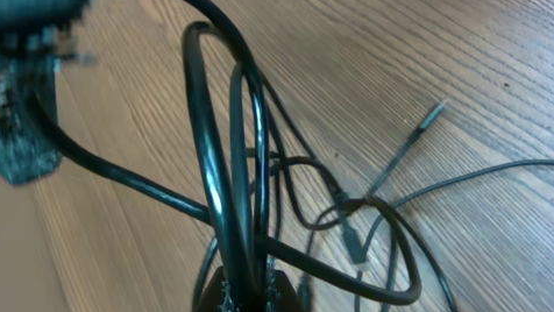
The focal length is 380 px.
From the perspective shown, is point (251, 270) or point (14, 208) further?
point (14, 208)

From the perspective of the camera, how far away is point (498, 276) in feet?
1.003

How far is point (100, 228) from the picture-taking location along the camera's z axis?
1.773 feet

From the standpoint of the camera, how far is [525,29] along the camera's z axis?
1.078 feet

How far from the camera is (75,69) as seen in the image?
25.65 inches

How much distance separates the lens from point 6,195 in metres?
0.604

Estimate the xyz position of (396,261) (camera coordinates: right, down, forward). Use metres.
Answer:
(0.106, 0.094, 0.343)

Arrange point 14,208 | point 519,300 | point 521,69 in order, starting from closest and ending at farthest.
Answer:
point 519,300 < point 521,69 < point 14,208

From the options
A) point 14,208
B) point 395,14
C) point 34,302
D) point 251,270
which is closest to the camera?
point 251,270

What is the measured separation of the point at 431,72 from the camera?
35.9 centimetres

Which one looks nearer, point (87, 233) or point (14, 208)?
point (87, 233)

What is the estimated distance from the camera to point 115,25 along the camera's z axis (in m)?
0.617

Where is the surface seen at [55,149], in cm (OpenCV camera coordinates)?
(-7.3, -0.2, 12.1)

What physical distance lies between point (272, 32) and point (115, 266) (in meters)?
0.375

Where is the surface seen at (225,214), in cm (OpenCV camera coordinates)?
(-1.1, 1.2, 7.9)

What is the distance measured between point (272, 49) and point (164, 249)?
283mm

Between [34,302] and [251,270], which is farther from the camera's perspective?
[34,302]

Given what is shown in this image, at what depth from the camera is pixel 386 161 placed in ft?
1.193

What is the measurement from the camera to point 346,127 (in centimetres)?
39.0

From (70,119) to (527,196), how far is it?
64.6cm

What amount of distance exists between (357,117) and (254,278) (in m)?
0.323

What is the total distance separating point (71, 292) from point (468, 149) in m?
0.556

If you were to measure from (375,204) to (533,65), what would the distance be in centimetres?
17.5
